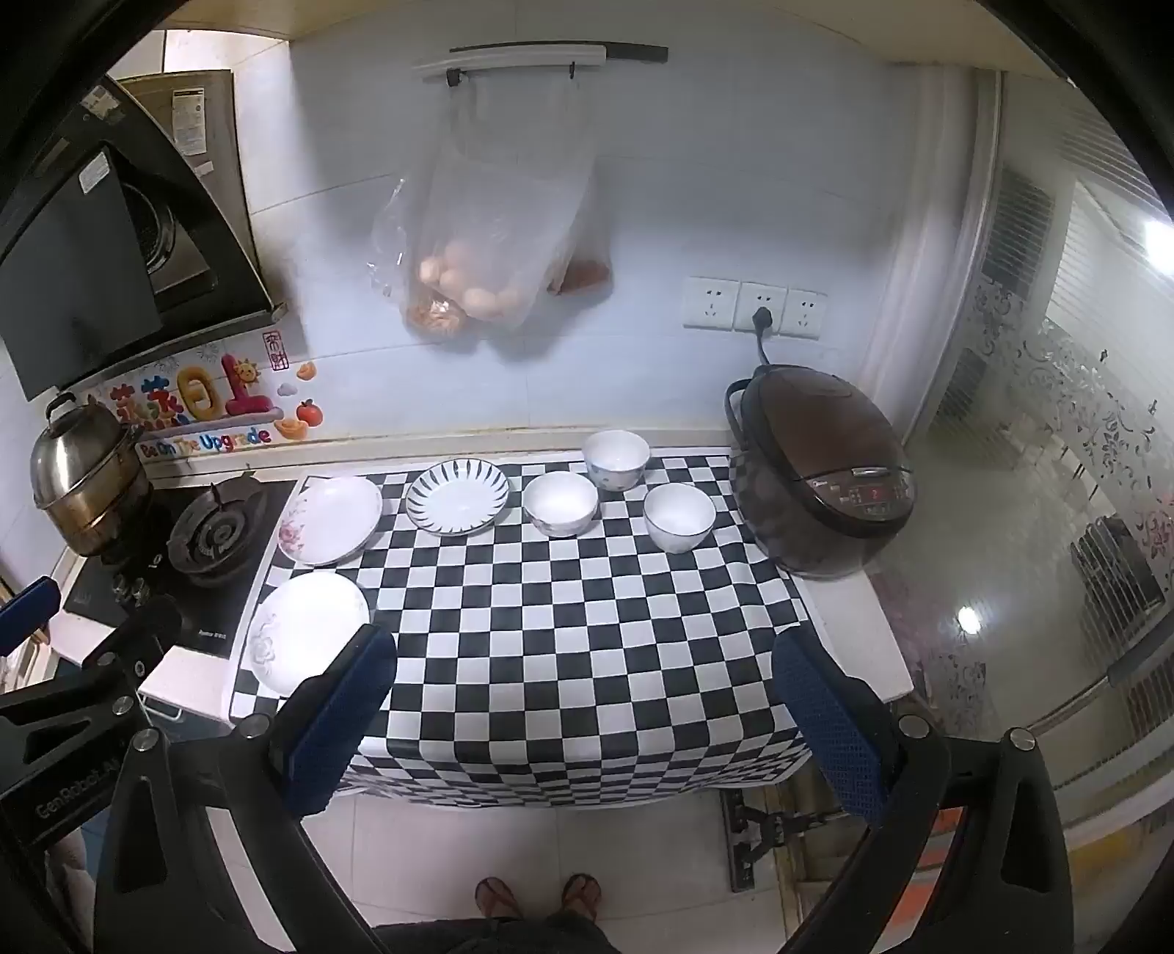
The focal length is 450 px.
<question>If x were measured leftward from the right edge, which of the white dish at (332, 518) and the image centre would have the higher x, the centre or the object?</question>
<answer>the object</answer>
<question>From the camera's own point of view, is the white dish at (332, 518) toward its right or left?</question>
<answer>left</answer>
